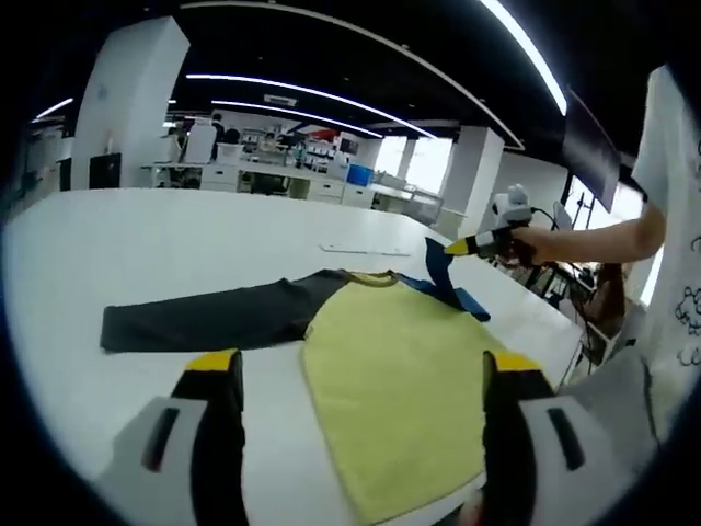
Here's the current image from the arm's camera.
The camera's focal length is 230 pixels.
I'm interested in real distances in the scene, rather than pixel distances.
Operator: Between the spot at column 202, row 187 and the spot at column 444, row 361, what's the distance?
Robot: 243.6 cm
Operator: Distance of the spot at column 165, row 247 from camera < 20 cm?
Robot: No
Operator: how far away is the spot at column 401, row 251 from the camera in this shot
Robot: 74.2 cm
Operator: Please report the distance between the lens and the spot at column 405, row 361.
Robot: 29.3 cm
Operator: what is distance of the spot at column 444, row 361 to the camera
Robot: 30.5 cm
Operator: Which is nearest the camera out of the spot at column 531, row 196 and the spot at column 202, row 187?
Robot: The spot at column 202, row 187
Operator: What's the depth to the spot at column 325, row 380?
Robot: 23.3 cm
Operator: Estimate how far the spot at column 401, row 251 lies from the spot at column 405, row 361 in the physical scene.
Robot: 48.3 cm
